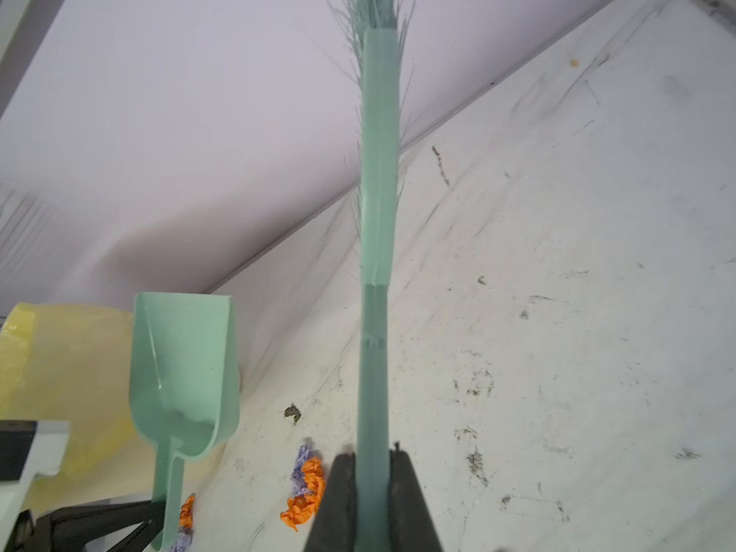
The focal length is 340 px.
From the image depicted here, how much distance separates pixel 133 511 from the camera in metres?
0.286

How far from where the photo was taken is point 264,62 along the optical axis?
0.391 meters

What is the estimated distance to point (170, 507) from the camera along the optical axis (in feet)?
0.946

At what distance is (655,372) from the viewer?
0.270 m

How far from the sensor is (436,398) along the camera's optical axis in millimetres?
365

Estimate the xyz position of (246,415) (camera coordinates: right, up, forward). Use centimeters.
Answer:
(-18.7, -20.1, 52.8)

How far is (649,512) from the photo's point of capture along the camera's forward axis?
0.819 ft

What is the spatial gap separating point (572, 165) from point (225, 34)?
385 millimetres

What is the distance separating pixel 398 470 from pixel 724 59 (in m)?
0.443

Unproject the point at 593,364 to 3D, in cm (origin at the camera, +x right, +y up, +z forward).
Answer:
(19.4, -7.2, 29.5)

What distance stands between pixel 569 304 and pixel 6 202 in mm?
713

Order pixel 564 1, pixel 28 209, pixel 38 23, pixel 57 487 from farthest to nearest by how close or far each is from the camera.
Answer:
pixel 28 209, pixel 564 1, pixel 57 487, pixel 38 23

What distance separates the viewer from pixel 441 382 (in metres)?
0.367

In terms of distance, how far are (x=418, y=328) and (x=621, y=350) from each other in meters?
0.191

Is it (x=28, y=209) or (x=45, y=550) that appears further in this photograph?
(x=28, y=209)

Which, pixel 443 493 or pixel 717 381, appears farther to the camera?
pixel 443 493

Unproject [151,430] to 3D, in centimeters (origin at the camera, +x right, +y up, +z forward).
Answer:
(-20.5, -13.7, 32.6)

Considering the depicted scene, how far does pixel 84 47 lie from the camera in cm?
34.6

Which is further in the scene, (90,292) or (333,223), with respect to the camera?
(90,292)

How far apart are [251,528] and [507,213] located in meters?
0.496

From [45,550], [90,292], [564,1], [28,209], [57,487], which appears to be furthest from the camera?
[90,292]

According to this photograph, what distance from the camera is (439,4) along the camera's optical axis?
14.86 inches

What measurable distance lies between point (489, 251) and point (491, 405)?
0.150 meters
